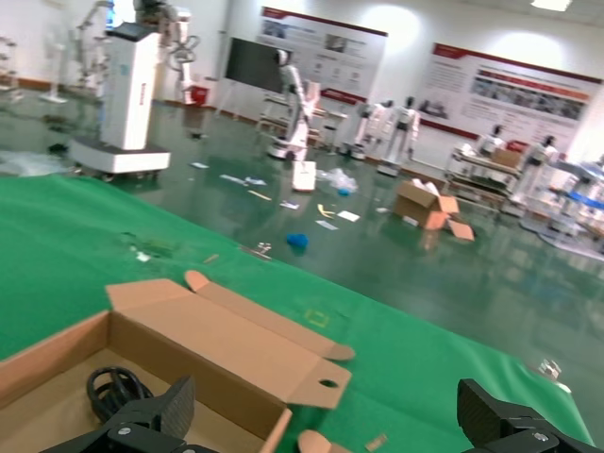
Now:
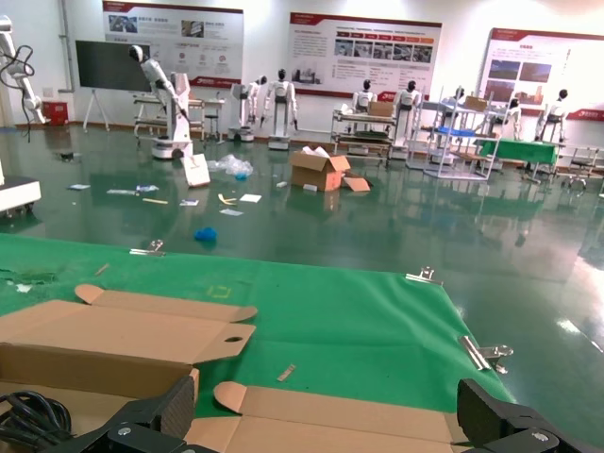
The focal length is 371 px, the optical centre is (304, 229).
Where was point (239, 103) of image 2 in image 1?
[359, 120]
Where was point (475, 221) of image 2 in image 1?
[587, 306]
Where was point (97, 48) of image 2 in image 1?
[247, 47]
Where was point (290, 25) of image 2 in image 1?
[430, 55]
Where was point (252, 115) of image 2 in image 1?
[369, 135]
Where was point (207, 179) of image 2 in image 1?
[311, 187]
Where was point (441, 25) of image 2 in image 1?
[600, 81]
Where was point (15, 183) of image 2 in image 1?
[152, 150]
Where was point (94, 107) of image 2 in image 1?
[230, 97]
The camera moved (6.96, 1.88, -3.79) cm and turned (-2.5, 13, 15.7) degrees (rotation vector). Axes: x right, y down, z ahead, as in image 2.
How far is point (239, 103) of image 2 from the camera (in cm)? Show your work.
Match in image 1: (359, 120)
Lens distortion: small
Without the rotation = (359, 120) rotated by (2.5, -13, -15.7) degrees = (241, 103)
Parallax in x = 241 - 239 = 2 px, too small to triangulate
Depth ≈ 650.3 cm
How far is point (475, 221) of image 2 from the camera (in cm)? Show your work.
Match in image 1: (587, 306)
Lens distortion: small
Without the rotation = (587, 306) rotated by (2.5, -13, -15.7) degrees = (478, 222)
Parallax in x = 478 - 475 = 3 px, too small to triangulate
Depth ≈ 377.4 cm
